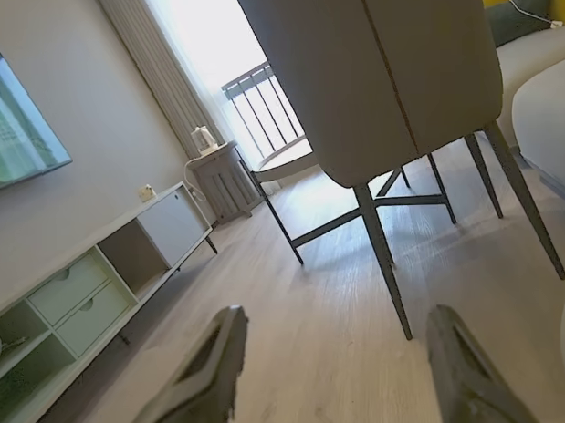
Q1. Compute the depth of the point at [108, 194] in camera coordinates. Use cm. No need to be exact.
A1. ~288 cm.

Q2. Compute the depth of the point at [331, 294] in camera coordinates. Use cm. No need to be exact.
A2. ~156 cm.

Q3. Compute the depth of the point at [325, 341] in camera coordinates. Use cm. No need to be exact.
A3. ~128 cm.

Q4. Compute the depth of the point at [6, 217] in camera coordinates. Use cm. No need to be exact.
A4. ~220 cm.

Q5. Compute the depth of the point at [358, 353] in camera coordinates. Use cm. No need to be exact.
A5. ~114 cm.

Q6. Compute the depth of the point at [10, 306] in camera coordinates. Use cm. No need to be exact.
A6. ~163 cm.

